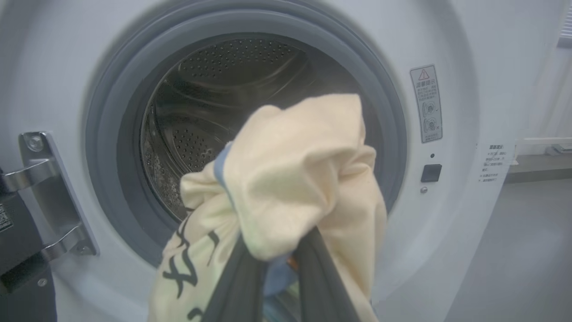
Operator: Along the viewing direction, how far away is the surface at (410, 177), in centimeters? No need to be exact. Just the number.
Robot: 26
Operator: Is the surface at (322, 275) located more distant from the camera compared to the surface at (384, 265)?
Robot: No.
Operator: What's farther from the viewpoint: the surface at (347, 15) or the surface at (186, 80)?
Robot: surface at (186, 80)
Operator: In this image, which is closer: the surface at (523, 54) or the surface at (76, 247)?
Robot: surface at (523, 54)
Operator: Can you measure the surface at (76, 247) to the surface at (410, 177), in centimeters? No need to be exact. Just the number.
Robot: 39
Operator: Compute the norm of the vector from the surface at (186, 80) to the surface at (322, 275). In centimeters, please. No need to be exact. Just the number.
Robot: 55
